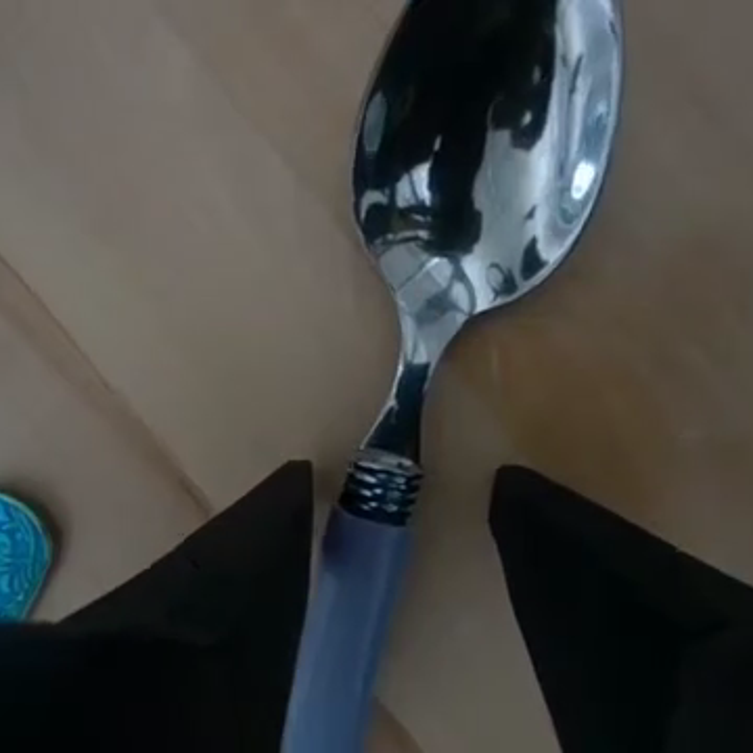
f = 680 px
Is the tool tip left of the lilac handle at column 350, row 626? Nope
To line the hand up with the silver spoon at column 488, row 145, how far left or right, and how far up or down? Right: 1 centimetre and up: 5 centimetres
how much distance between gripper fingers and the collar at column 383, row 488 1 centimetre
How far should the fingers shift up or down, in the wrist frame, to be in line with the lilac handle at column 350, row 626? Down: 2 centimetres
